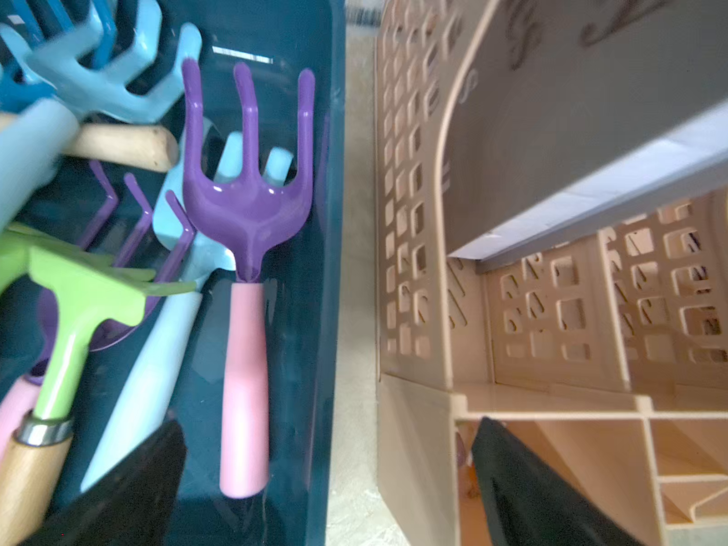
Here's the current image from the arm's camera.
From where the picture was taken, the spot at pixel (662, 220) is about twenty-one centimetres away.
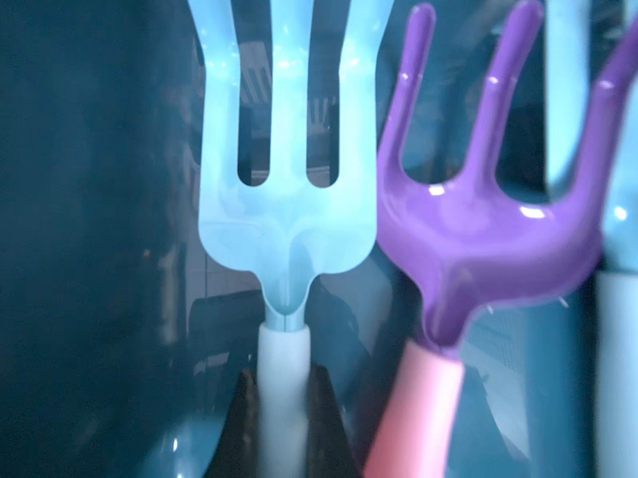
From where the picture was taken, the spot at pixel (422, 216) is about ten centimetres away.
